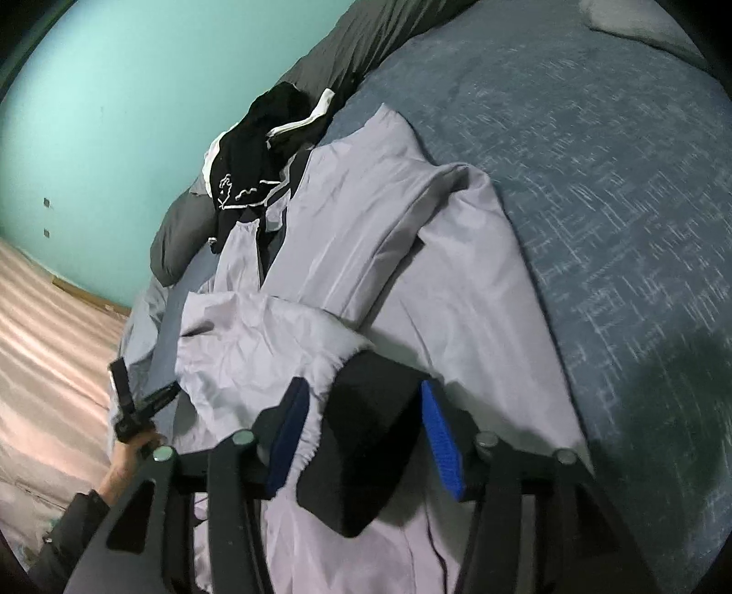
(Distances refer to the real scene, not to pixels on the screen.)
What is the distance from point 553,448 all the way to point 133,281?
215.3 centimetres

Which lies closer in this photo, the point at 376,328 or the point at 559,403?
the point at 559,403

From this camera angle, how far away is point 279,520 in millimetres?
155

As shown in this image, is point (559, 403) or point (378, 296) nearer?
point (559, 403)

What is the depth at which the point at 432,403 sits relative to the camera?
10.0 cm

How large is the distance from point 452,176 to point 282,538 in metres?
0.283

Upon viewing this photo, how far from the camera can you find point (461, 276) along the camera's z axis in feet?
0.482

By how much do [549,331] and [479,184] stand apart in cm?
11.5

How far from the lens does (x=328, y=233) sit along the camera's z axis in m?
0.249

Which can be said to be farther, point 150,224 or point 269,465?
point 150,224

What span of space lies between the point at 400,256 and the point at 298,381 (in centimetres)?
11.9

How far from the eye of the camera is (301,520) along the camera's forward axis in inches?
5.38

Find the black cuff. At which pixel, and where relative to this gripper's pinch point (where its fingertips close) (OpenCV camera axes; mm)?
(366, 448), offset (-1, 21, -18)

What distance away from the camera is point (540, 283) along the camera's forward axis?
12.6 centimetres

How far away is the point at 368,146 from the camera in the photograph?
285mm

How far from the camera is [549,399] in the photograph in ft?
0.305

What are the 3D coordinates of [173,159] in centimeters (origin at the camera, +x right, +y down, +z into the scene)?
(-89.8, -72.1, 93.7)

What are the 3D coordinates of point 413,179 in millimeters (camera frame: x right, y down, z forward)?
(35, -98, 187)
